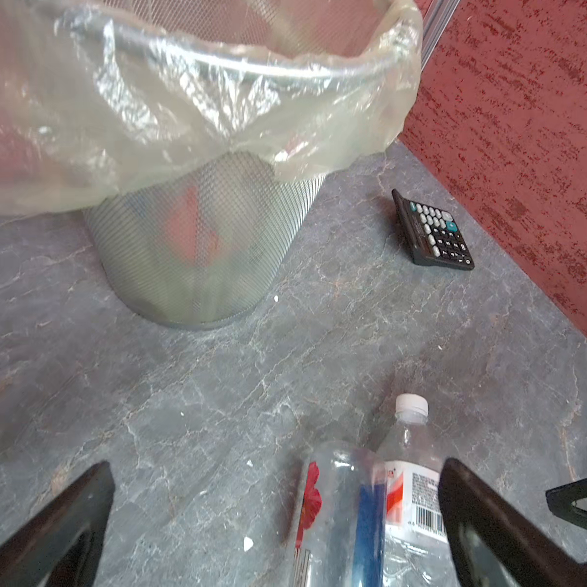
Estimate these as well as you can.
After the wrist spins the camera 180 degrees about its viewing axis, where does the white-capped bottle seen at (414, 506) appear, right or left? left
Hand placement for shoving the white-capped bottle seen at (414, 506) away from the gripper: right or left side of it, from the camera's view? left
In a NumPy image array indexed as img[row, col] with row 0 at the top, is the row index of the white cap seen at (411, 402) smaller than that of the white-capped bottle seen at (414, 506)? yes
